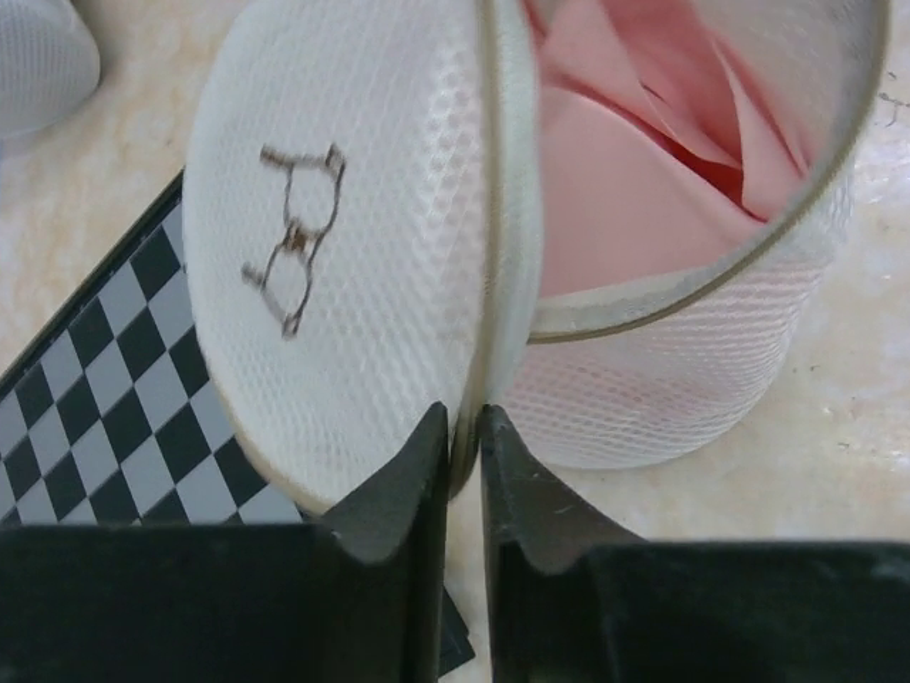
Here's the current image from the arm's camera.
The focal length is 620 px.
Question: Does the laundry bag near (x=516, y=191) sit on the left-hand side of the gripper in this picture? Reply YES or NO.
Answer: NO

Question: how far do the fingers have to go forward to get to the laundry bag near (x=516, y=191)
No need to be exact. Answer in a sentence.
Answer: The laundry bag near (x=516, y=191) is 28 millimetres ahead.

